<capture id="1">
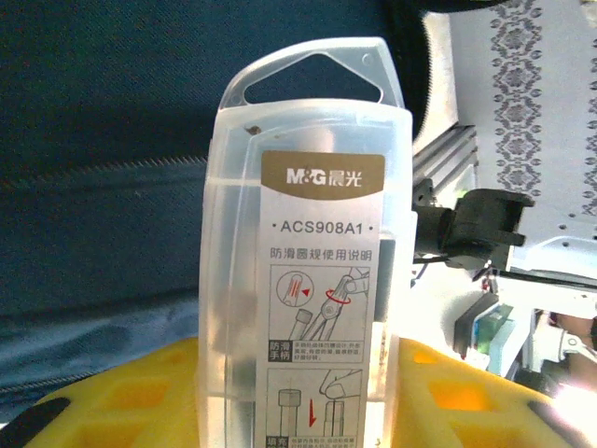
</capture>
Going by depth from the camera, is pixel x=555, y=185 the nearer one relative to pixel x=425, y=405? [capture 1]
no
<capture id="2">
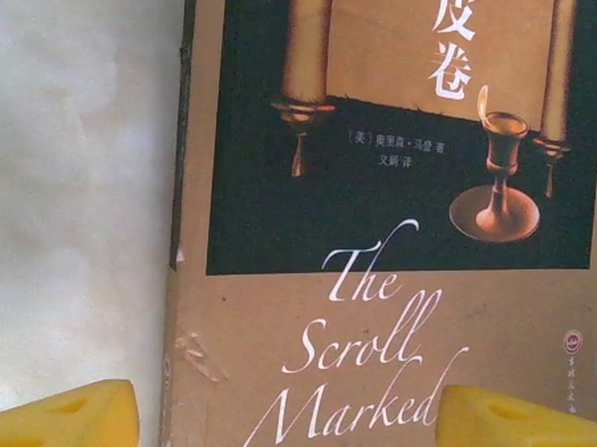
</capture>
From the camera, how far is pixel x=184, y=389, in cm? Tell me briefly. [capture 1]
About 7.2 cm from the camera.
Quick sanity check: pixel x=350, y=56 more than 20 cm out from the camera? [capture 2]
no
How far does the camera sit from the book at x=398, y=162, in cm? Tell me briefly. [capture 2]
Its depth is about 13.9 cm.
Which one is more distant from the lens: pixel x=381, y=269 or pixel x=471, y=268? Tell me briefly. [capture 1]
It's pixel x=471, y=268.
